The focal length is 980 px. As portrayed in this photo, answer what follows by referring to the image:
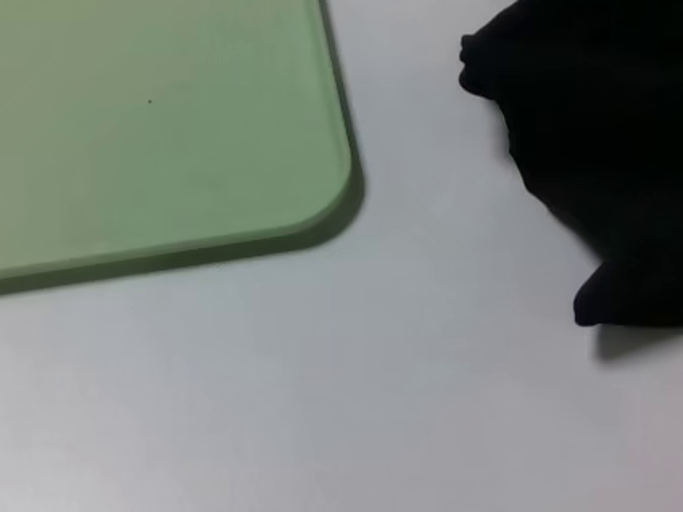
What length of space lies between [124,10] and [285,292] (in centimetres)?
17.1

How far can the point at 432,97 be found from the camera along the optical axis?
44.5 centimetres

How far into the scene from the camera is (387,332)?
388 mm

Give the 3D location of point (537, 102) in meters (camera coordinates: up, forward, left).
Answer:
(0.062, 0.397, -0.078)

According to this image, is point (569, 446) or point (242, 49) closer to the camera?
point (569, 446)

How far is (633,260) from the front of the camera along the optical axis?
36.6 centimetres

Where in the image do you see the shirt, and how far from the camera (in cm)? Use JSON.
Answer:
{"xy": [672, 90], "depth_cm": 39.0}

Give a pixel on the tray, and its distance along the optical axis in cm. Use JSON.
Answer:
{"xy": [62, 60], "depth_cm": 45.2}

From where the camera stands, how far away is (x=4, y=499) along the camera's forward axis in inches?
14.12

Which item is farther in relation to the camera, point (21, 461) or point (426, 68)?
point (426, 68)

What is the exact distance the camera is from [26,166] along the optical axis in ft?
1.390

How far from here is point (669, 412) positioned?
371mm

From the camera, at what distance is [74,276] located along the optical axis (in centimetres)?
40.2

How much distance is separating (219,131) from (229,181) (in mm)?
27

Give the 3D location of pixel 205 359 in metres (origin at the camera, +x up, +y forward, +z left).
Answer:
(-0.041, 0.384, 0.053)

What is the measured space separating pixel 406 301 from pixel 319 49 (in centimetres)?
13.2

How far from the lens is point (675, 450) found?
0.364m

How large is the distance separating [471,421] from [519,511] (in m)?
0.036
